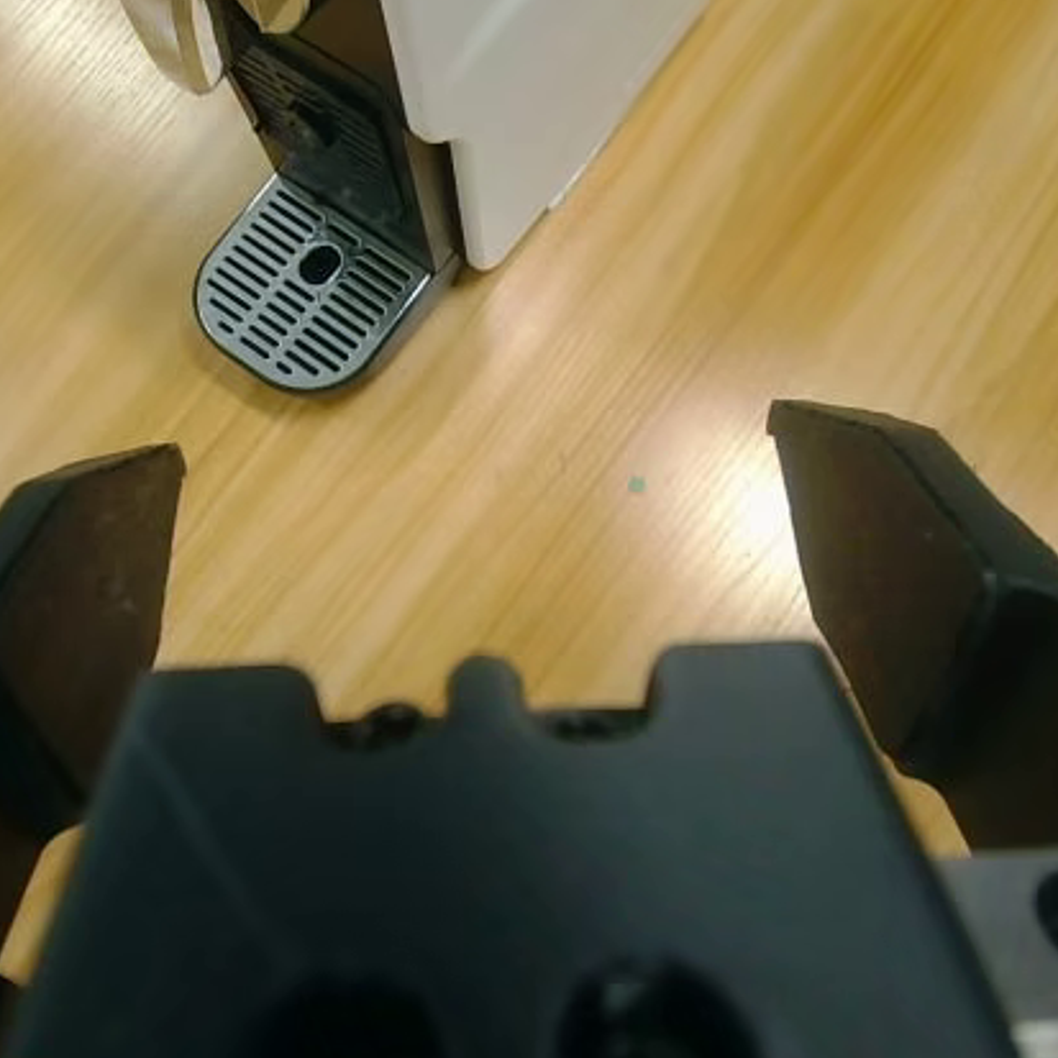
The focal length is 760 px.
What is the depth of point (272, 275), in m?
0.312
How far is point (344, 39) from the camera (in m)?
0.201
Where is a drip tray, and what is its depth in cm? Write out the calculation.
Pixel: (301, 295)
Endpoints: (221, 241), (383, 349)
Size in pixels = √((383 - 221)² + (349 - 241)²) = 195 px
Real size ≈ 8.3 cm
Distance from the camera = focal length · real size / size in pixels = 760 · 8.3 / 195 = 32.3 cm
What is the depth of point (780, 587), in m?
0.302
